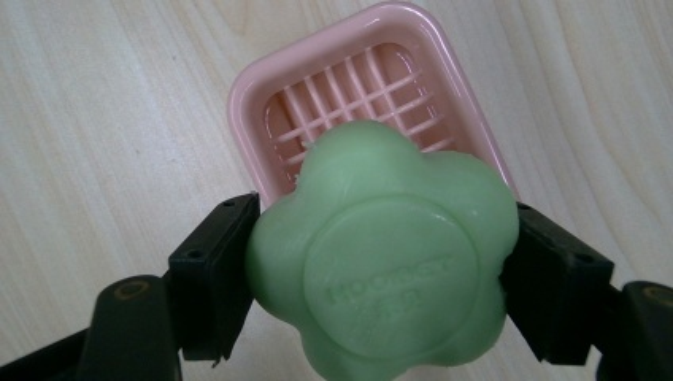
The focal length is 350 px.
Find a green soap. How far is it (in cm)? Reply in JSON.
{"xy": [380, 248], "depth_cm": 6.7}
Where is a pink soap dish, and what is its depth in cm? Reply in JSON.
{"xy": [375, 69], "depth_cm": 13.6}
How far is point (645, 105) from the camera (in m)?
0.154
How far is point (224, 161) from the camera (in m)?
0.156
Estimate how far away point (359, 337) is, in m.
0.071
